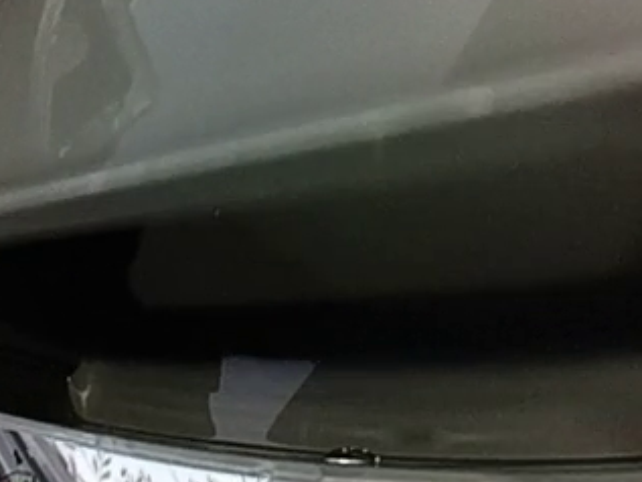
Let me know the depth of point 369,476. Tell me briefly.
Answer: Roughly 7.8 cm.
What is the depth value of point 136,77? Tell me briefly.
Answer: Depth: 8.7 cm.
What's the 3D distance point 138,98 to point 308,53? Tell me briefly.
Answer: Just about 2.6 cm.
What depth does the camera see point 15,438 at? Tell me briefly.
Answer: Estimated at 43.0 cm.
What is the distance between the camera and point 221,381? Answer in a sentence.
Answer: Point 221,381 sits about 14.2 cm away.
